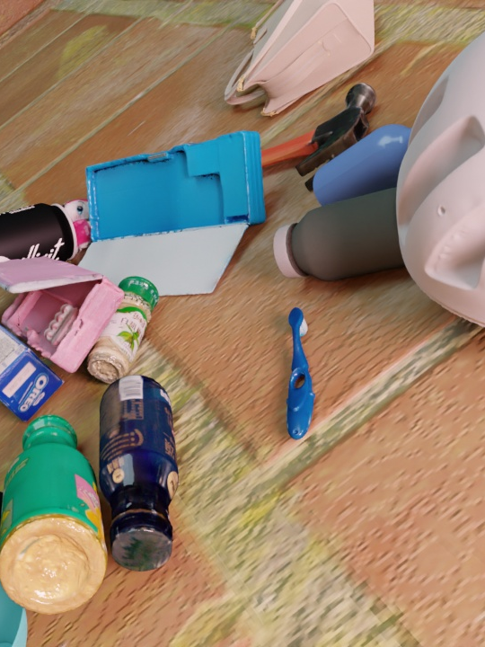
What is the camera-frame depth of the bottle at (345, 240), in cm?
64.0
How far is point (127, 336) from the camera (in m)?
0.737
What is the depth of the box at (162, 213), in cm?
86.9
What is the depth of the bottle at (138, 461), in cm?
58.3
